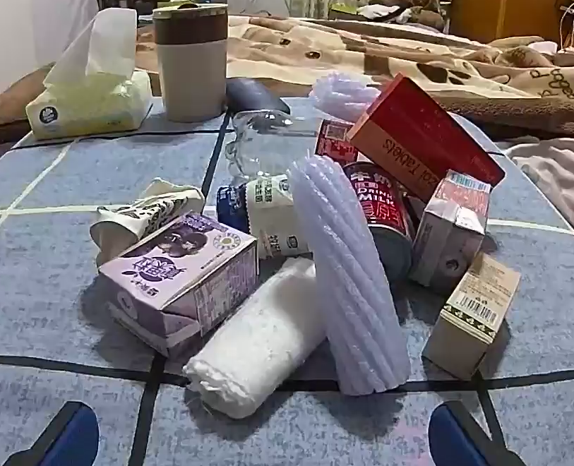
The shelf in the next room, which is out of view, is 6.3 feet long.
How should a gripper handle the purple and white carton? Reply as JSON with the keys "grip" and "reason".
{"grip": "gentle, on two opposite sides", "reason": "a thin carton can be crushed if squeezed hard"}

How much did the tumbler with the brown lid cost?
I can't tell the price of the tumbler from the photo.

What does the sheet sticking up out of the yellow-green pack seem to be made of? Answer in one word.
Paper

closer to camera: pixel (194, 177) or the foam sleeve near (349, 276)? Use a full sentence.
The nearer to the camera, of pixel (194, 177) and the foam sleeve near (349, 276), is the foam sleeve near (349, 276).

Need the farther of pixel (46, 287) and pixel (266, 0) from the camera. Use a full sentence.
When pixel (46, 287) and pixel (266, 0) are compared by camera distance, the farther is pixel (266, 0).

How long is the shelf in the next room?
The shelf in the next room is 6.3 feet long.

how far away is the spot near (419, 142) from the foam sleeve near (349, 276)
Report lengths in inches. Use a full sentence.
A straight line from the foam sleeve near (349, 276) to the spot near (419, 142) would be 5 inches long.

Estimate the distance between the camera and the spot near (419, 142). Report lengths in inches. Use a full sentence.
Measured from the camera, the spot near (419, 142) is 11 inches away.

